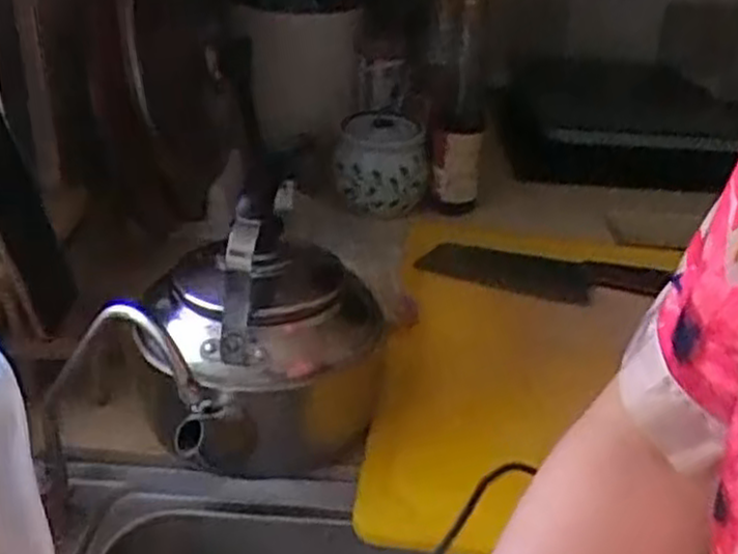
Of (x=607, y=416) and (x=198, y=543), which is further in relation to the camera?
(x=198, y=543)

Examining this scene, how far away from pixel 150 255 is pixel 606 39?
36.14 inches

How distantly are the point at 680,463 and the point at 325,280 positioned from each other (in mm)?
325

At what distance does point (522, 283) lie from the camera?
0.84 meters

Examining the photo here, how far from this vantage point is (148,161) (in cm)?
97.6

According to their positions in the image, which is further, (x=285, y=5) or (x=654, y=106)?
(x=654, y=106)

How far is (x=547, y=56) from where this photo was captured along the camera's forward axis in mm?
1312

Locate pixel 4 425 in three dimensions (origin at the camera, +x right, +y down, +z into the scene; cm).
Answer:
(-10.6, 4.3, 23.5)

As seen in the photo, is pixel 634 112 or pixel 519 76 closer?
pixel 519 76

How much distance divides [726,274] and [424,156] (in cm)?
67.2

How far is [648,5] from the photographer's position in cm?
142.7

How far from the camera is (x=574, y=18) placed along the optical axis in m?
1.32

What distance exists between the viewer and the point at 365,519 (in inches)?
21.57

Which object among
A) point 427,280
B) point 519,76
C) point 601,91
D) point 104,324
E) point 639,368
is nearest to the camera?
point 639,368

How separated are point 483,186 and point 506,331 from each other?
0.973 feet

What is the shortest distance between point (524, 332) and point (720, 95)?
95.8cm

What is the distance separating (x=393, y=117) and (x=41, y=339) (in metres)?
0.51

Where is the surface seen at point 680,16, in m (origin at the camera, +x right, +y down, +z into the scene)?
(0.564, -0.472, 1.449)

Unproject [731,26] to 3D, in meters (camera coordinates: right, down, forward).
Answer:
(0.659, -0.455, 1.455)

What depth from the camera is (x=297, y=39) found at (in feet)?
3.52

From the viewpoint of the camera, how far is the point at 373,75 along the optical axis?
1.07 m

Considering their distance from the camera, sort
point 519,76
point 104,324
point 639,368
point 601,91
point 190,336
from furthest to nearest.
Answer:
point 601,91 → point 519,76 → point 190,336 → point 104,324 → point 639,368

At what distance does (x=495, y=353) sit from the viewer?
2.395 feet
